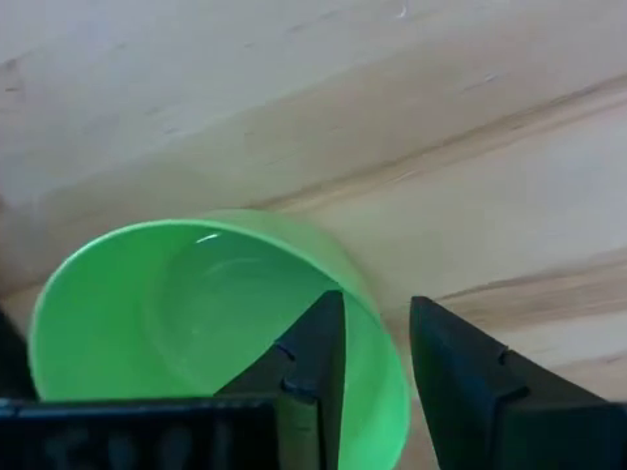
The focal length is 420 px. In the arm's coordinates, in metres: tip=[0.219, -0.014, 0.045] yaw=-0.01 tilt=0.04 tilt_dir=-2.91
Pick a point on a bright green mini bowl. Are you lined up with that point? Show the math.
Bright green mini bowl: at (176, 295)
Where the gripper would land: (375, 247)
Error right in the image ≈ -0.076 m
Error up in the image ≈ -0.022 m
Image right, in the arm's axes = (cos(yaw), sin(yaw)) = (cos(-0.01), sin(-0.01)) = (1.000, -0.010)
Image up, in the arm's axes = (-sin(yaw), cos(yaw)) = (0.010, 1.000)
Move = error right × image right + error up × image up = -0.076 × (1.000, -0.010) + (-0.022) × (0.010, 1.000) = (-0.076, -0.021) m
Target = tip + move = (0.219, -0.014) + (-0.076, -0.021) = (0.143, -0.035) m
Length of the move = √((-0.076)² + (-0.021)²) = 0.079 m
Lined up (within 0.02 m)? 0.079 ≥ 0.02, so no
